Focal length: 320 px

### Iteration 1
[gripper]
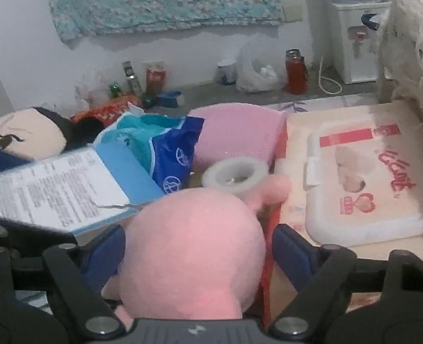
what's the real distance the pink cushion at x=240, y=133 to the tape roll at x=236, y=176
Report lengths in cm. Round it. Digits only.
8
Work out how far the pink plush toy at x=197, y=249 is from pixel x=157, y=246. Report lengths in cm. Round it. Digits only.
2
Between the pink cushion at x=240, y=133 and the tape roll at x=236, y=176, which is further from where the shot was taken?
pink cushion

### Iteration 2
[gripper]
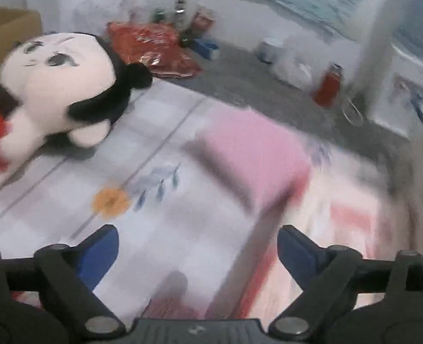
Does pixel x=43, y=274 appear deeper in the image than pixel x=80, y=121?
Nope
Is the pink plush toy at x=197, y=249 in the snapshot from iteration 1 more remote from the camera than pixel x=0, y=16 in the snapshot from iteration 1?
Nope
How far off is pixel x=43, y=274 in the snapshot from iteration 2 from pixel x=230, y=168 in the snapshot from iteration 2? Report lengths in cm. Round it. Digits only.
25
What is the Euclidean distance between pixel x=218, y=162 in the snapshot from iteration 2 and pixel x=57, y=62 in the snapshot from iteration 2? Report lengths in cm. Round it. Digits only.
19
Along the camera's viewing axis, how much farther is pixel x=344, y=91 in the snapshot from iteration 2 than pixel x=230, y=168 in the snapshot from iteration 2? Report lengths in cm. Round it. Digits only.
105
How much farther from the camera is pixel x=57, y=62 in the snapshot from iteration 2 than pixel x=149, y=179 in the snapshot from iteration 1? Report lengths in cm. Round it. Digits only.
5
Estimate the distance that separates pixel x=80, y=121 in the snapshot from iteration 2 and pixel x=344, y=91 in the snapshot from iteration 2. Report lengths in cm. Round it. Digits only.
135
